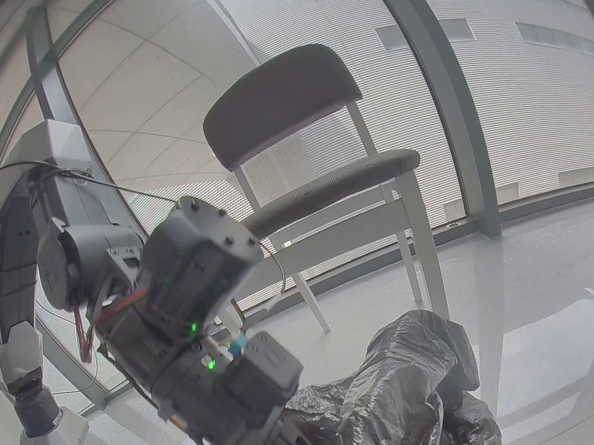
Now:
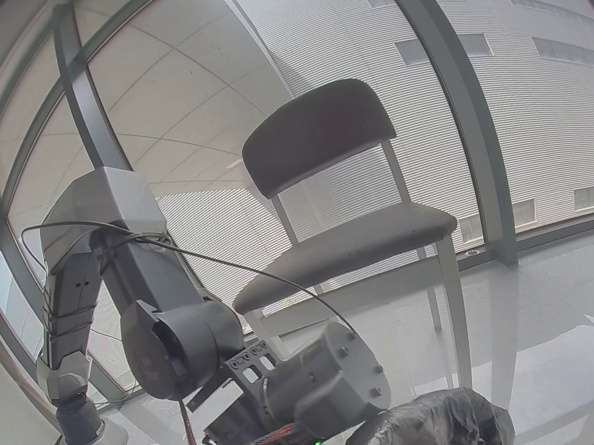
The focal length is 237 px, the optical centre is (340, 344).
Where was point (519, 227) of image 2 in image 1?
[501, 200]
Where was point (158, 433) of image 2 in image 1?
[139, 429]
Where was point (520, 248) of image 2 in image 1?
[503, 219]
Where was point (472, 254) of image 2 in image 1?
[453, 226]
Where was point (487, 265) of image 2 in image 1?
[470, 237]
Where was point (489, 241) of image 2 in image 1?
[471, 213]
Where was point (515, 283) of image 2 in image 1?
[500, 253]
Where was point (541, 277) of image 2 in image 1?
[526, 247]
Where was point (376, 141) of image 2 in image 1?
[341, 103]
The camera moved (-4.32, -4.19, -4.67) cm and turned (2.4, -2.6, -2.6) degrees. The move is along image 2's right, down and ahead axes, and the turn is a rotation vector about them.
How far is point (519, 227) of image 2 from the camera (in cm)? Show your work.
In image 1: (501, 200)
Lens distortion: too large to triangulate
Depth by eye ~ 93.9 cm
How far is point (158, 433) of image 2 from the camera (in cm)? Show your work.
In image 1: (139, 429)
Lens distortion: too large to triangulate
Depth by eye ~ 98.3 cm
